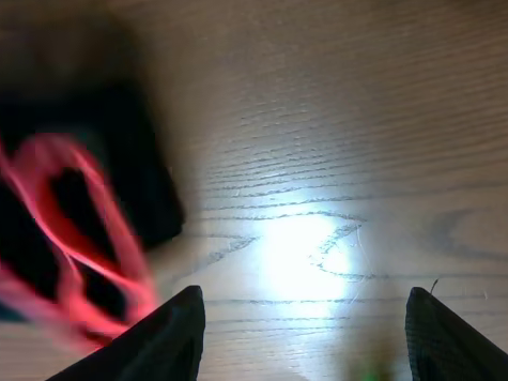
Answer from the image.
What's the camera depth reading for the garment at [63, 231]? I need it in metres. No need to be exact. 0.25
Left of the end effector or right of it, where's the garment at [63, 231]? left
